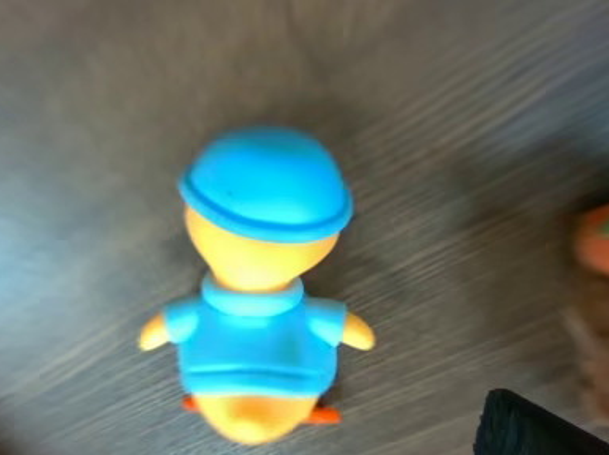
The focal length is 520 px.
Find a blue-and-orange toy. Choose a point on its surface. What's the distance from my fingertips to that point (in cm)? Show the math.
Where the fingertips would meet: at (236, 407), depth ≈ 9.5 cm
Blue-and-orange toy: at (258, 334), depth ≈ 16.1 cm
Ahead = object depth - fingertip depth = 16.1 - 9.5 = 6.6 cm
Right of the fingertips ≈ 0.7 cm
Down from the fingertips ≈ 0.1 cm
Straight-line distance = √(ahead² + right² + down²) = √(6.6² + 0.7² + 0.1²) = 6.6 cm
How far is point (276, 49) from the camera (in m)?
0.181
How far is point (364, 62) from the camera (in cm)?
17.9
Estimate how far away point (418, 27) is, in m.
0.175
